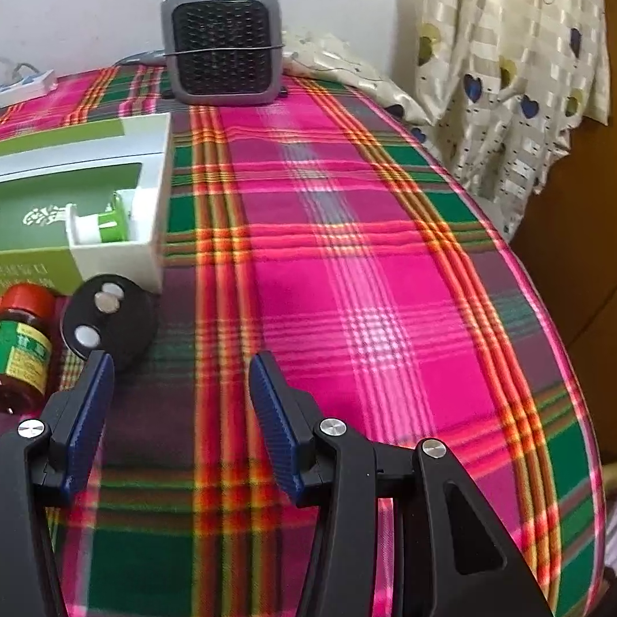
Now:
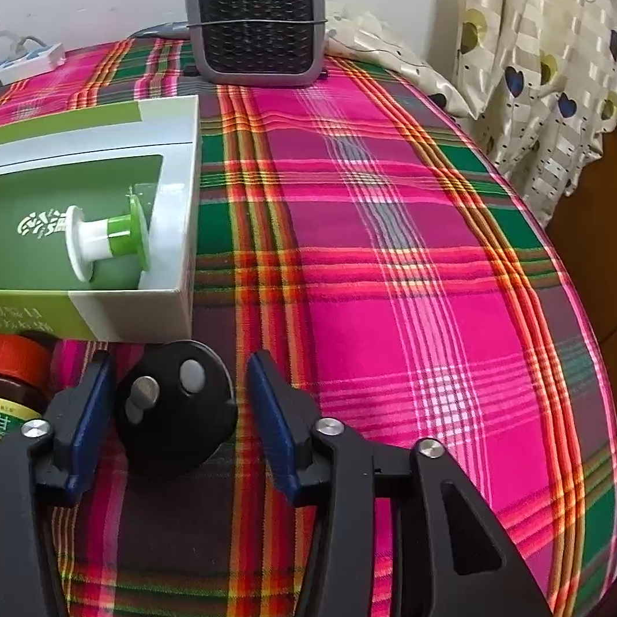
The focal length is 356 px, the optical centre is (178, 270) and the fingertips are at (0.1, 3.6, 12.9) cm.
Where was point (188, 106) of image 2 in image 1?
[161, 122]
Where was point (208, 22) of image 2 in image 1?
[181, 52]
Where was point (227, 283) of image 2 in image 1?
[190, 251]
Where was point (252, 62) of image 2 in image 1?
[218, 85]
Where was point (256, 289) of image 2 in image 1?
[213, 254]
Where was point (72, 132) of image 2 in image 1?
[65, 145]
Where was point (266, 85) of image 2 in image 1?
[231, 104]
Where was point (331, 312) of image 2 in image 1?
[273, 269]
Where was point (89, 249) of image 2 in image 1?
[83, 236]
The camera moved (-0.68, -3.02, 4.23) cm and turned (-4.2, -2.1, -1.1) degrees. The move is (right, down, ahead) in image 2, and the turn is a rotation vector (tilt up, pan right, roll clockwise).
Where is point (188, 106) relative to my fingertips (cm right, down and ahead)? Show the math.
Same point in image 1: (161, 122)
Lens distortion: significant, but it mostly cancels in the depth
With the camera's turn undone = (161, 122) rotated by (4.2, 2.1, 1.1) degrees = (177, 90)
Shift in y = 90 - 106 = -16 px
Pixels from centre = 90 - 270 = -180 px
Depth = (focal length × move down - pixels from centre × move ahead) / shift = (356 × (-3.02) - (-180) × 4.23) / (-16) = (-1075.12 - (-761.4)) / (-16) = -313.72 / (-16) = 19.6 cm
Right of the camera ≈ 0.6 cm
Down from the camera ≈ -9.8 cm
Offset = (right, down, depth) - fingertips = (0.6, -9.8, 19.6) - (0.1, 3.6, 12.9) = (0.5, -13.4, 6.7) cm
Between the fingers? no
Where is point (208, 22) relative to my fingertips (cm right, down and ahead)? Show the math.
Same point in image 1: (181, 52)
Lens distortion: too large to triangulate
Depth by eye ≈ 23.7 cm
Right of the camera ≈ 2.4 cm
Down from the camera ≈ -20.1 cm
Offset = (right, down, depth) - fingertips = (2.4, -20.1, 23.7) - (0.1, 3.6, 12.9) = (2.3, -23.7, 10.8) cm
Between the fingers? no
